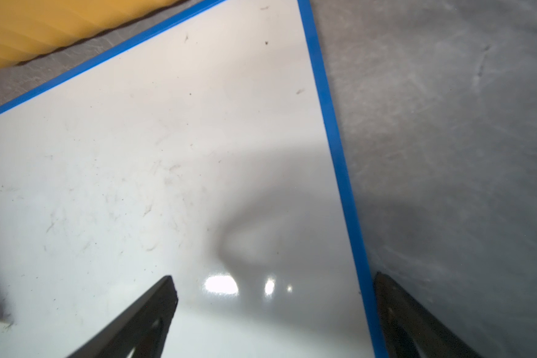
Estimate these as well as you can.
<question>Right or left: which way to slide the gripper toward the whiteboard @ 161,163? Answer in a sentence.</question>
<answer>The whiteboard @ 161,163 is positioned to the gripper's left.</answer>
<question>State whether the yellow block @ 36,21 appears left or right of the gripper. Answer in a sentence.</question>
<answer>Relative to my fingers, the yellow block @ 36,21 is on my left.</answer>
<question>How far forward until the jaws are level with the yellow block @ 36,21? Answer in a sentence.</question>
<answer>The forward offset of the yellow block @ 36,21 from the gripper's fingertips along the approach axis is 88 mm.</answer>
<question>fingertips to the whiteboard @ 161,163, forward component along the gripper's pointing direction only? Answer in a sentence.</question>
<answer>Along the gripper's pointing direction, the whiteboard @ 161,163 lies ahead of the fingertips by 56 mm.</answer>
